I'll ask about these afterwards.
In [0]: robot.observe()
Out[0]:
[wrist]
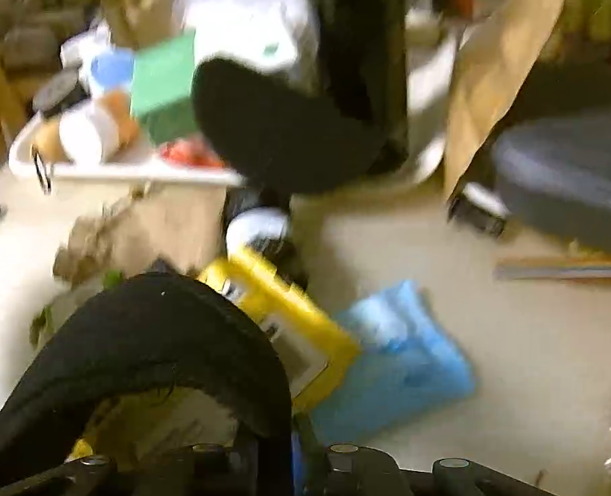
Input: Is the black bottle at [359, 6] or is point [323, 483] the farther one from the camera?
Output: The black bottle at [359, 6]
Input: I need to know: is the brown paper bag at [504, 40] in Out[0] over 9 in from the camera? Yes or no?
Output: Yes
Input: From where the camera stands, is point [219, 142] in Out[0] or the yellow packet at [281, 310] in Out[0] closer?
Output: The yellow packet at [281, 310] in Out[0]
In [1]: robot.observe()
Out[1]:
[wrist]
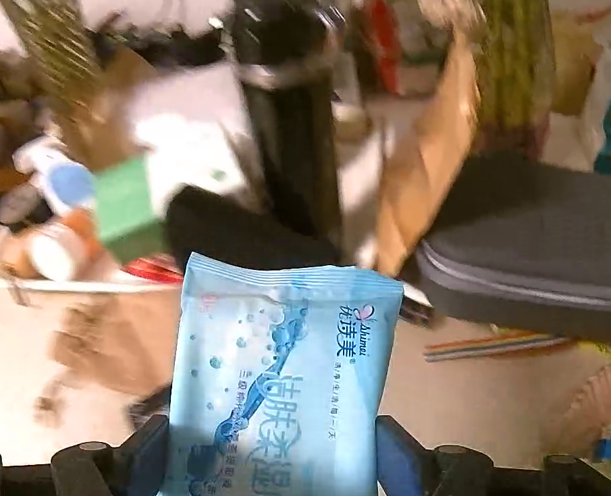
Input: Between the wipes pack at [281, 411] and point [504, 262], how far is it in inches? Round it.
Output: About 10 in
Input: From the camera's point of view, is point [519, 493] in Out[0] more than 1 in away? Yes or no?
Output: Yes
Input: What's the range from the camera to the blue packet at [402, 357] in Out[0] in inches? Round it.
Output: About 11 in
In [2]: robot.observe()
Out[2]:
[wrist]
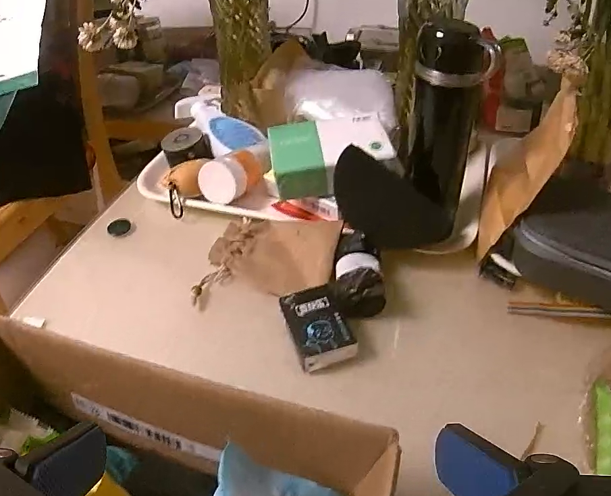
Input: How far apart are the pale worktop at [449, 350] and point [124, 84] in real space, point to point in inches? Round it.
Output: About 35 in
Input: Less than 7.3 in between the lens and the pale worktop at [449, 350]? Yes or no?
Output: No
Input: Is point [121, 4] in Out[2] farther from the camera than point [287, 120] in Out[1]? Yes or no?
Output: Yes
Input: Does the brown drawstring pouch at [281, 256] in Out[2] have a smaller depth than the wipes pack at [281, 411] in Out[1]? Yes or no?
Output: No
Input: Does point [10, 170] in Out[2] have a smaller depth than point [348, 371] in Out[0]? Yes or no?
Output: No
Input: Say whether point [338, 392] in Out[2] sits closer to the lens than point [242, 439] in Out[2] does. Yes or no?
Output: No
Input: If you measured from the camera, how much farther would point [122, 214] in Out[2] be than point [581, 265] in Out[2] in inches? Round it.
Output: About 8 in
